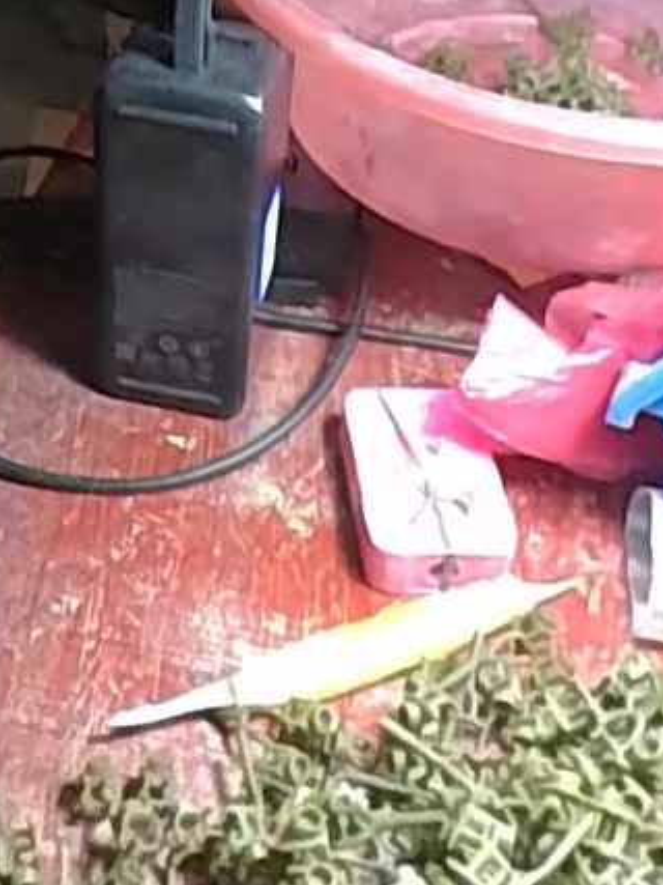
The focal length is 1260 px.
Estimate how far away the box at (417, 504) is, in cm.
41.0
